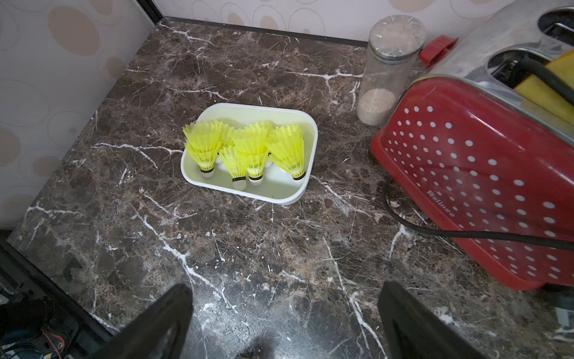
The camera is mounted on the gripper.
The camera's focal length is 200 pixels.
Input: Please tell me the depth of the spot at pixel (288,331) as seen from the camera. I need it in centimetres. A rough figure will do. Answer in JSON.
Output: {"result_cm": 32}
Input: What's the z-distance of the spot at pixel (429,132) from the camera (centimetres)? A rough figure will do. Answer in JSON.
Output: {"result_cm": 23}
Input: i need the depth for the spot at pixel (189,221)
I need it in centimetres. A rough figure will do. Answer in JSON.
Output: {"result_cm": 41}
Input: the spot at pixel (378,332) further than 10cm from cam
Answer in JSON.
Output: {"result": true}
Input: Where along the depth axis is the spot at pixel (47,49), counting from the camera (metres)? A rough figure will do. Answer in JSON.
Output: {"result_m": 0.51}
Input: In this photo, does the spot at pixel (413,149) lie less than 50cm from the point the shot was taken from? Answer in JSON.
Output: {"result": true}
